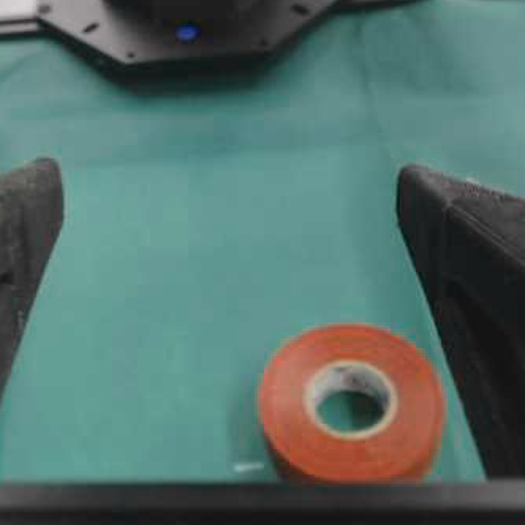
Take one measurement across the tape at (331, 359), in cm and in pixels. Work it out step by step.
Actual size ≈ 7.3 cm
Edge pixels: (260, 406), (443, 401)
Size in pixels = sqrt((443 - 260)^2 + (406 - 401)^2) = 183 px
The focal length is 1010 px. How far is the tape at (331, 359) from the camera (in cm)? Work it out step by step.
Depth = focal length * actual size / size in pixels = 1010 * 7.3 / 183 = 40.3 cm
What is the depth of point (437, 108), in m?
0.566
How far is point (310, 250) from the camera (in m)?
0.490
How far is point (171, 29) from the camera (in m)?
0.609
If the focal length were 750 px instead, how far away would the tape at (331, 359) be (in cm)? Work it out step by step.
Depth = focal length * actual size / size in pixels = 750 * 7.3 / 183 = 29.9 cm
